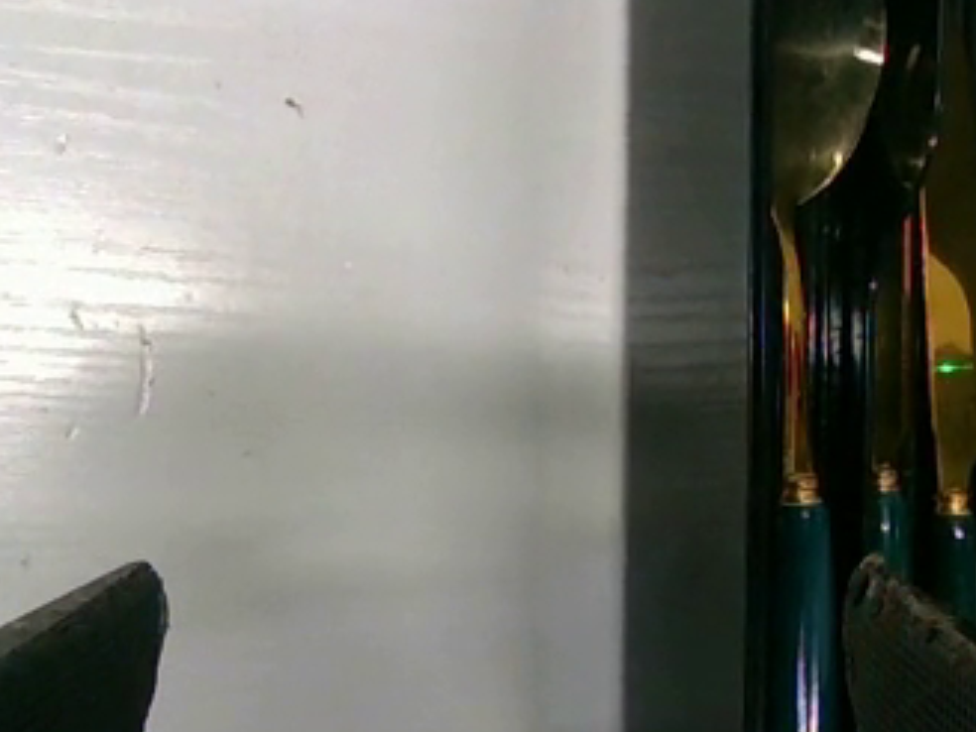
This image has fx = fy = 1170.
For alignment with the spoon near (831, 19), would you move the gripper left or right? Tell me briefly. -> Going by the photo, right.
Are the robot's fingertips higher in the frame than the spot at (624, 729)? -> Yes.
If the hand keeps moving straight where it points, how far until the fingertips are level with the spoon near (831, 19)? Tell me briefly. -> 4.1 in or so.
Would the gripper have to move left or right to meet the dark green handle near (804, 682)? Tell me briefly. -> right
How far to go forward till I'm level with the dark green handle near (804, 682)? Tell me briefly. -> 1.0 in in the pointing direction.
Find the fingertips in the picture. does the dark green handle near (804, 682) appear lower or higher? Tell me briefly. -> In the picture, the dark green handle near (804, 682) appears lower than the fingertips.
